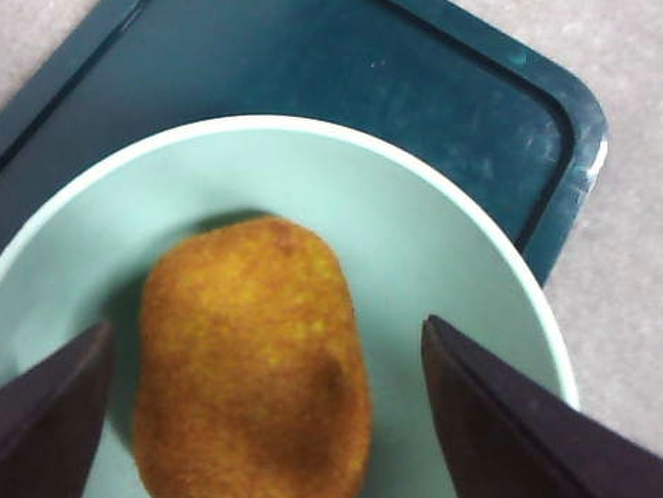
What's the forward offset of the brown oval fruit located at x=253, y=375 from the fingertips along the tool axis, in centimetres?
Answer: The brown oval fruit located at x=253, y=375: 0.7 centimetres.
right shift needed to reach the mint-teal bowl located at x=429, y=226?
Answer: yes
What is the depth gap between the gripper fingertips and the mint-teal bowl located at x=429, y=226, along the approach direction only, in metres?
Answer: That'd be 0.031 metres.
